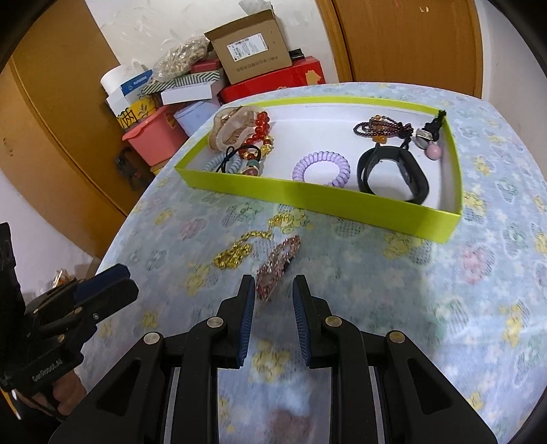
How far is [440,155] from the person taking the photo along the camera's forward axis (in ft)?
0.45

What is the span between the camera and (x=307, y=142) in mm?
217

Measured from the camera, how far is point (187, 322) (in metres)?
0.14

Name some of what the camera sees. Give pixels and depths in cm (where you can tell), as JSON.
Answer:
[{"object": "red bead bracelet", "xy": [262, 128]}, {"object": "black band", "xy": [393, 174]}, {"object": "gold chain", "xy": [236, 253]}, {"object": "lime-green tray", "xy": [308, 196], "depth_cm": 14.7}, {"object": "pink rhinestone clip", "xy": [277, 263], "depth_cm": 14.2}, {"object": "purple coil hair tie", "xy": [321, 167]}]

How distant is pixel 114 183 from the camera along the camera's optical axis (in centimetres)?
65.4

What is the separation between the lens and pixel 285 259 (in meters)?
0.14

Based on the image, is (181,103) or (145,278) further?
(181,103)

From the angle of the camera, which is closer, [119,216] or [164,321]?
[164,321]

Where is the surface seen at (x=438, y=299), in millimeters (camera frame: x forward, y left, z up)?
(92, -101, -43)

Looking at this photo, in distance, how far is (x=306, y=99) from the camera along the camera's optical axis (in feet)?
0.75

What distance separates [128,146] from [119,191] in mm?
205

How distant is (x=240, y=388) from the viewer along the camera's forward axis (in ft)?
0.33

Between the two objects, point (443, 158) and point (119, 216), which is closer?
point (443, 158)

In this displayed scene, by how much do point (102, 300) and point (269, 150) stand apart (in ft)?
0.71

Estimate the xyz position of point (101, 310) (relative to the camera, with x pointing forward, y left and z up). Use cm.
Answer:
(9.6, 11.2, -5.3)

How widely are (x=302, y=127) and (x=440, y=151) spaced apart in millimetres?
165

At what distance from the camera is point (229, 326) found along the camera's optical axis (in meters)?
0.08

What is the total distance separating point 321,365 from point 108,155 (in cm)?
94.6
